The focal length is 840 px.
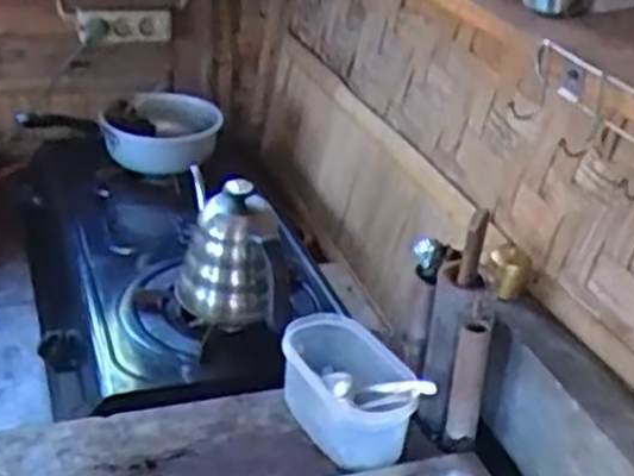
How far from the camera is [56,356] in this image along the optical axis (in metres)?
1.026

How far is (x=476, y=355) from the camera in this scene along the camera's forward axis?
81.7 cm

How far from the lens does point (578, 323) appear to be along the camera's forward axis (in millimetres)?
869

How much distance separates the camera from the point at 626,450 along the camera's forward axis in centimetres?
70.3

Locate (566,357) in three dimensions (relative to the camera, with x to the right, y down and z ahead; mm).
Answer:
(240, 115, 801)

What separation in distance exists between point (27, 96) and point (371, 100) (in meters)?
0.737

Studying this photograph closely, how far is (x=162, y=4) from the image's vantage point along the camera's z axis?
1.585m

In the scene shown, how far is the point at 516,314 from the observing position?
0.895m

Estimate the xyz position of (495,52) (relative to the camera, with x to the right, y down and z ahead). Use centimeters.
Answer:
(21.6, -22.4, 101.2)

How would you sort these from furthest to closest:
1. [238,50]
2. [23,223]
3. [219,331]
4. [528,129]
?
[238,50], [23,223], [219,331], [528,129]

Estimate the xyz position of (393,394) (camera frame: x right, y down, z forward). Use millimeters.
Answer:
(75, 154, 829)

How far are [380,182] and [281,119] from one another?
42.4cm

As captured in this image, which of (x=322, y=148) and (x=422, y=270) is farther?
(x=322, y=148)

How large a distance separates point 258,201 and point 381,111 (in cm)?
36.7

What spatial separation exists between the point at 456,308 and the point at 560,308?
0.457ft

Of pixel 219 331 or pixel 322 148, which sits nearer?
pixel 219 331

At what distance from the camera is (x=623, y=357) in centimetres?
80.4

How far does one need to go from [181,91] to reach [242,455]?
3.070 feet

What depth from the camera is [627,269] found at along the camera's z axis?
0.814 m

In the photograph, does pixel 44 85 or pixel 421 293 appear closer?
pixel 421 293

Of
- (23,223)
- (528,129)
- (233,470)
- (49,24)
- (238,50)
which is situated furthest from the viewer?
(238,50)

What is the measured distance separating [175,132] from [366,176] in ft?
1.287

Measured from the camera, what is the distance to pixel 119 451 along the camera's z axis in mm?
834
